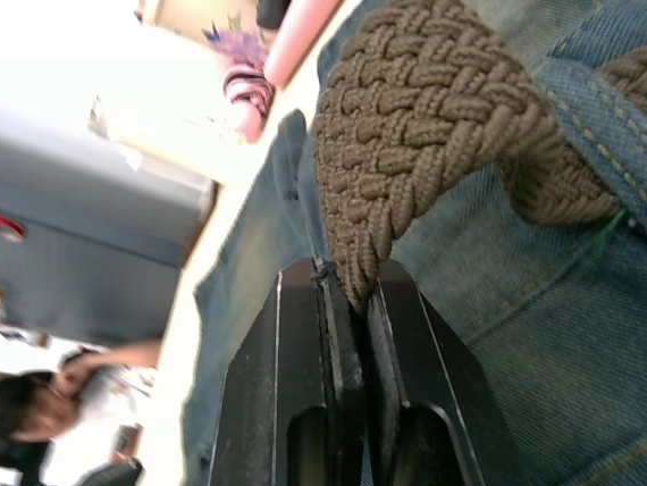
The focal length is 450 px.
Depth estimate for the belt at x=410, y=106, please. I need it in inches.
2.9
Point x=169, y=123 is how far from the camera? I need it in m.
0.634
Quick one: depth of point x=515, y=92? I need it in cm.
6.8
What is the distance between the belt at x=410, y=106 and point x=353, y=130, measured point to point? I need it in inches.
0.4
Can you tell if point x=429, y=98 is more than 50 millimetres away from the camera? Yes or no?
yes
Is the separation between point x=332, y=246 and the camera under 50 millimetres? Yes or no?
no
